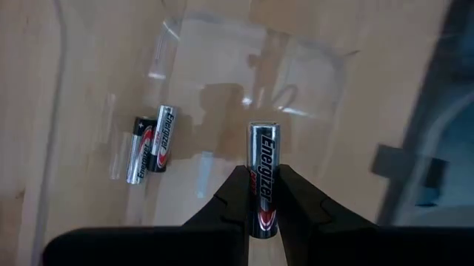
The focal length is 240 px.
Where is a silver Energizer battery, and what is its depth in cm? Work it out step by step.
Pixel: (264, 130)
Edges: (261, 238), (264, 122)
Size in pixels = √((264 − 261)² + (238 − 122)²) = 116 px
True size ≈ 4.6 cm
Depth = focal length × true size / size in pixels = 240 × 4.6 / 116 = 9.5 cm
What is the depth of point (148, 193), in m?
0.190
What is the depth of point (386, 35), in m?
0.189
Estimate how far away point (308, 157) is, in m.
0.197
